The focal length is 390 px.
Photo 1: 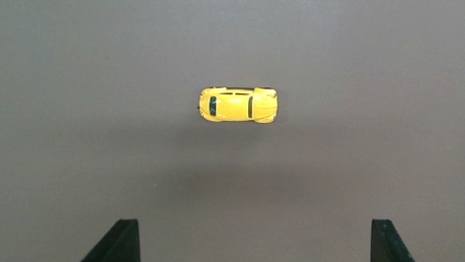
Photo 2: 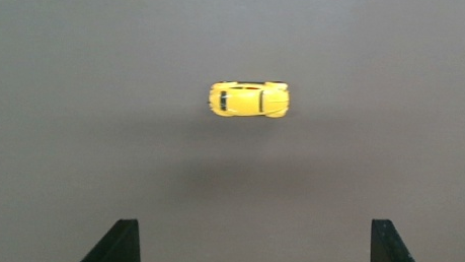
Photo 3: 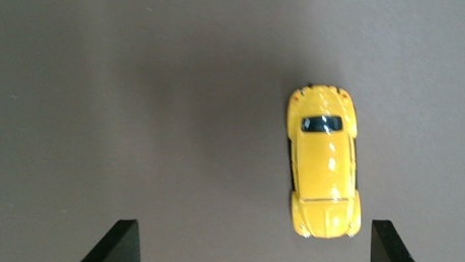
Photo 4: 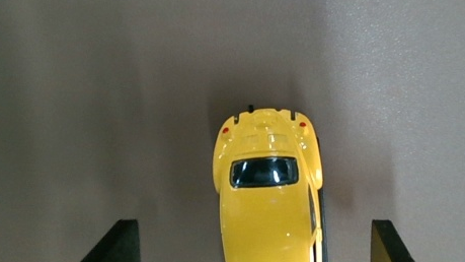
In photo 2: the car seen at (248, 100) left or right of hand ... Left
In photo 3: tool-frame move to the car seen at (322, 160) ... 4cm right; 0cm up; 9cm forward
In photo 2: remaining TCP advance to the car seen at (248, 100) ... 35cm
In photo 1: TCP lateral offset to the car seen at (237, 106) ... 5cm left
